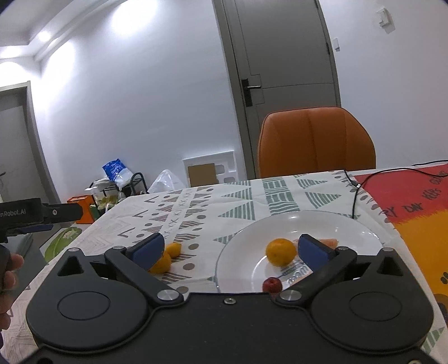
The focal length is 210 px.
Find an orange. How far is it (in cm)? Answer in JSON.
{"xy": [280, 251], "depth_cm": 24.8}
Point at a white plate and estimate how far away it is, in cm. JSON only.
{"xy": [243, 267], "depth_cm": 25.6}
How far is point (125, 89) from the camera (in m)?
1.642
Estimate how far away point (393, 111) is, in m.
0.801
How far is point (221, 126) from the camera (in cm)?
170.5
